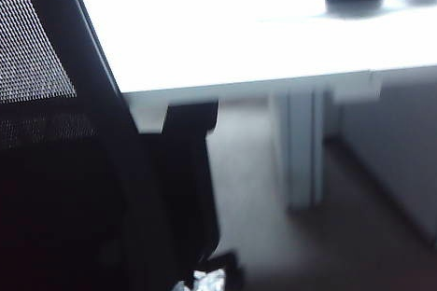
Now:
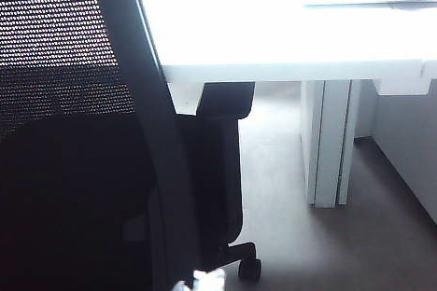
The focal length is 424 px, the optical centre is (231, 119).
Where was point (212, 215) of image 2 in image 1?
[187, 230]
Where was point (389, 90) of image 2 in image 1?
[344, 98]
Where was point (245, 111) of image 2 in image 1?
[211, 125]
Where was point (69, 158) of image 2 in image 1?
[35, 188]
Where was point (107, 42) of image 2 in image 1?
[62, 71]
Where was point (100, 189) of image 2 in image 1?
[70, 217]
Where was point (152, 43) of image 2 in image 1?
[109, 69]
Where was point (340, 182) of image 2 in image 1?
[313, 183]
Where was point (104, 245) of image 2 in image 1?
[79, 272]
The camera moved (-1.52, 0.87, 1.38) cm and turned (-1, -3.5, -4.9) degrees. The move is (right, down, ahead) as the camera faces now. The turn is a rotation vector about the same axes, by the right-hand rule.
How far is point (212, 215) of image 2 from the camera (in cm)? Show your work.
In image 1: (187, 230)
Lens distortion: small
Without the rotation = (187, 230) rotated by (1, 3.5, 4.9) degrees = (204, 219)
Disparity in x = 204 - 212 = -8 px, too small to triangulate
Depth ≈ 75.8 cm
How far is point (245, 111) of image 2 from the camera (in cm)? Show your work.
In image 1: (211, 125)
Lens distortion: small
Without the rotation = (211, 125) rotated by (1, 3.5, 4.9) degrees = (237, 117)
Disparity in x = 237 - 245 = -8 px, too small to triangulate
Depth ≈ 66.5 cm
